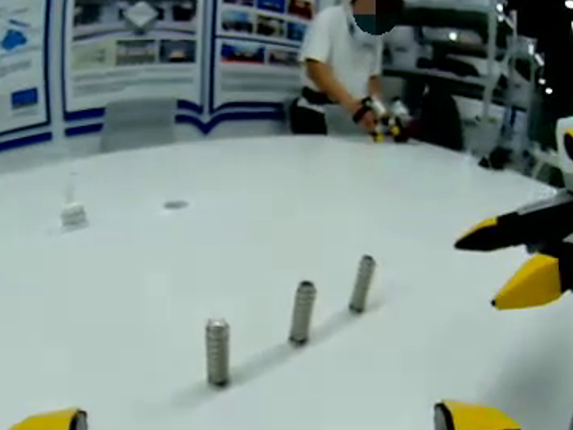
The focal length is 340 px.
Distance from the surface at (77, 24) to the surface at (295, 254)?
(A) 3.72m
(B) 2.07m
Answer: B
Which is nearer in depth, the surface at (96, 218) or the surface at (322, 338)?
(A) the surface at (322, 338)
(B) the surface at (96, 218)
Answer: A
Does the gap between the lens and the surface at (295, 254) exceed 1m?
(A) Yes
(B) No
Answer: B
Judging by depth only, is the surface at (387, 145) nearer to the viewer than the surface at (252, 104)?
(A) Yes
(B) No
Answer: A
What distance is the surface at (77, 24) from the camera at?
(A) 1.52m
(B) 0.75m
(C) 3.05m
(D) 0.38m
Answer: A
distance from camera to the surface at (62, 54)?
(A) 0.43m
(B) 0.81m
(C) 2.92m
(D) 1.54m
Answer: D
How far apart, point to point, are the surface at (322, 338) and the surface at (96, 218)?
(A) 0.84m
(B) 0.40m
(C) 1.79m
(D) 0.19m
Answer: B
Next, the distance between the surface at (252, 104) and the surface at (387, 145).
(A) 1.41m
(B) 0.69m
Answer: A
